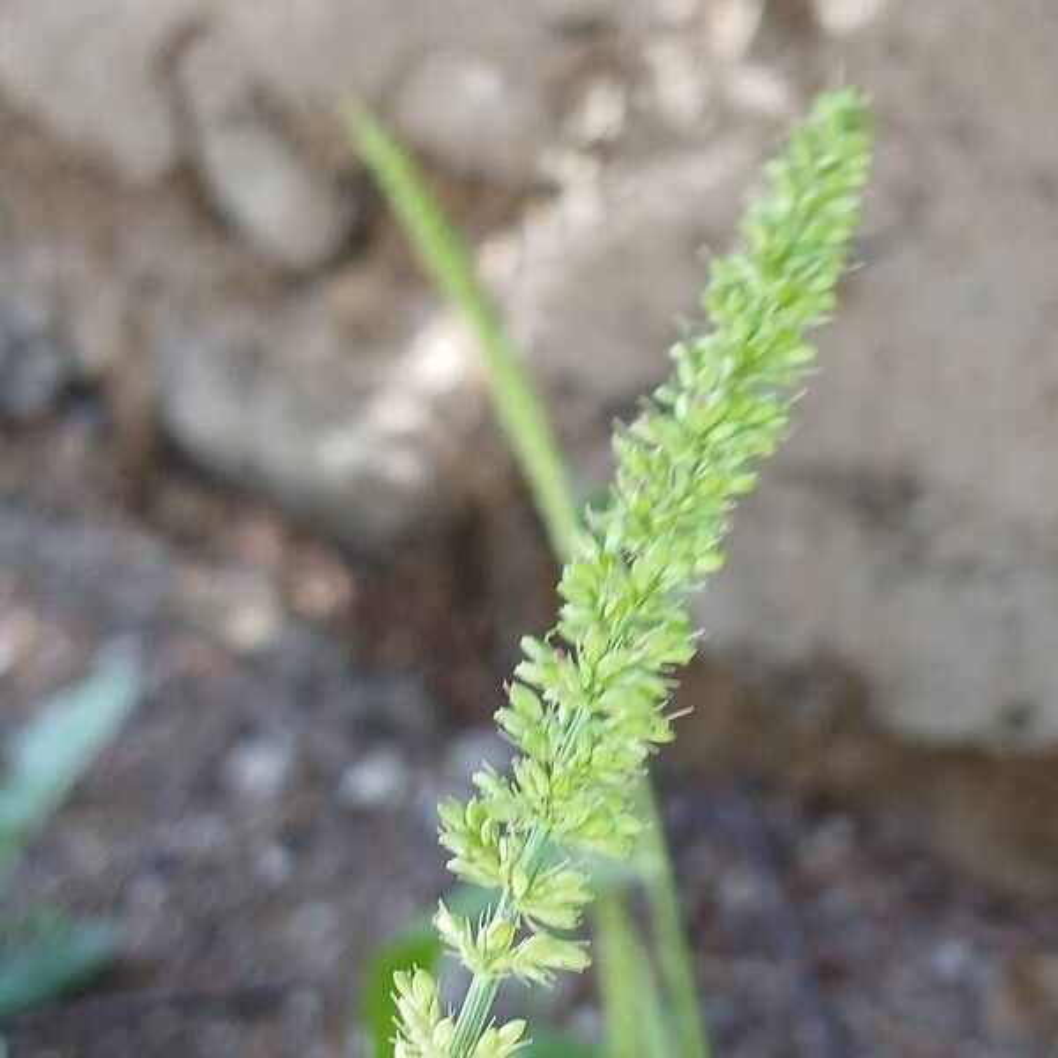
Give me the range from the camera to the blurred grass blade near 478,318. 21.4 centimeters or so.
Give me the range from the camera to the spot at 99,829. 31.6 centimeters or so.
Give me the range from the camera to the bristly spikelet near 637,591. 12.9 centimeters or so.
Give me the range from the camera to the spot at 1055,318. 26.9 centimeters or so.
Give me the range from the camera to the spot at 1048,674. 29.0 centimeters or so.
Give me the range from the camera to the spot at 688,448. 13.1 centimeters or so.
